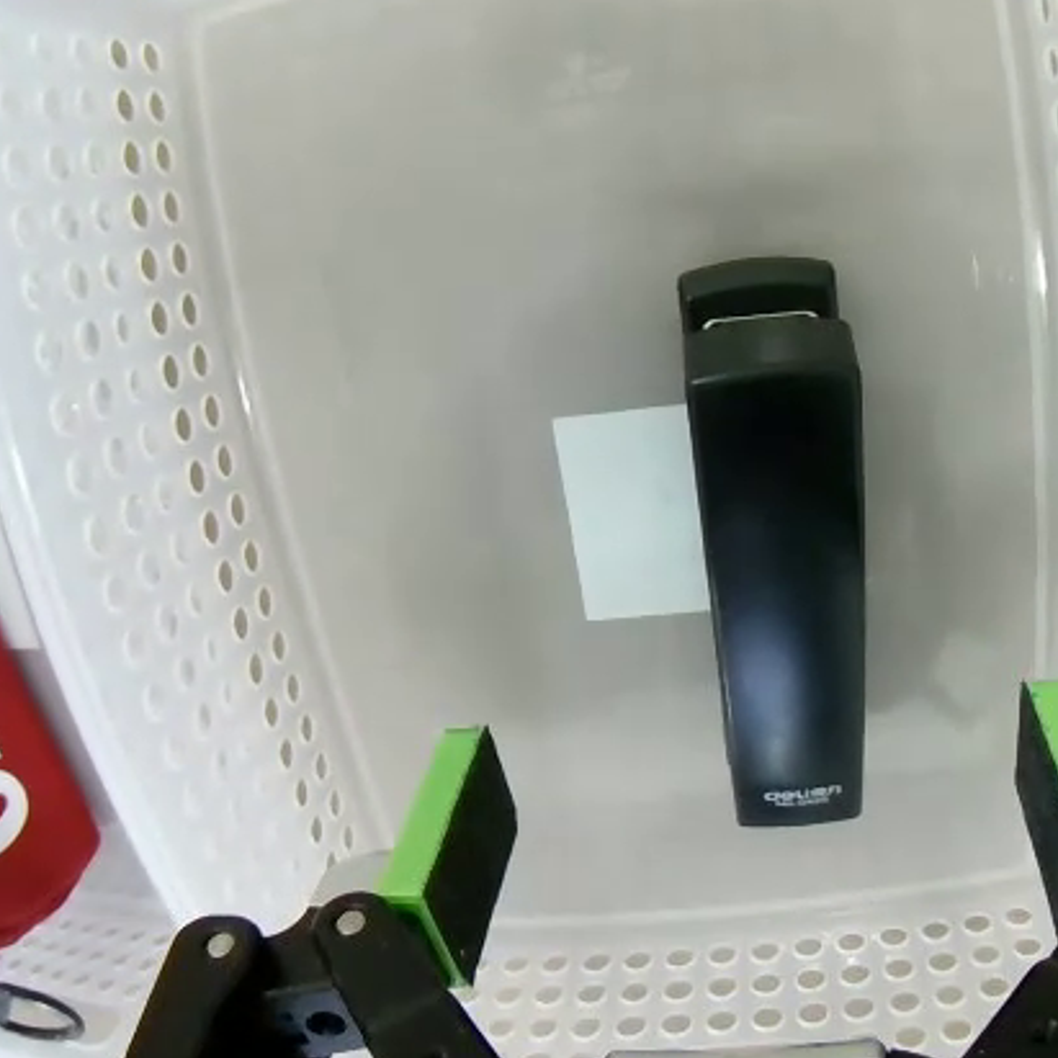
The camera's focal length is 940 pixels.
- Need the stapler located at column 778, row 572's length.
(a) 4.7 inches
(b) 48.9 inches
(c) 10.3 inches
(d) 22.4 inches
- a
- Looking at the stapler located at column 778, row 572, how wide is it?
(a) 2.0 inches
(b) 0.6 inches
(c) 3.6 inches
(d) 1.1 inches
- d
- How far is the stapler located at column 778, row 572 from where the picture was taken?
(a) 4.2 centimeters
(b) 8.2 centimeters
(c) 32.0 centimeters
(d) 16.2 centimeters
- d
